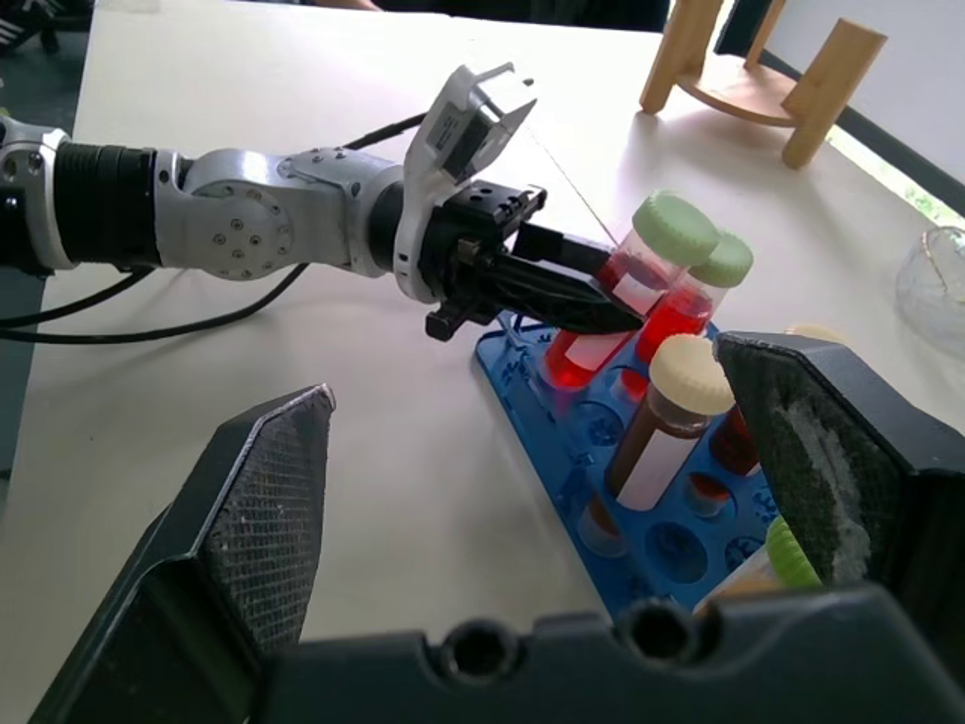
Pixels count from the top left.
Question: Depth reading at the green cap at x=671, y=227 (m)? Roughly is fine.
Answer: 0.24

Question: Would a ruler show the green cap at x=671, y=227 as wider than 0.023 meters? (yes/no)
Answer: yes

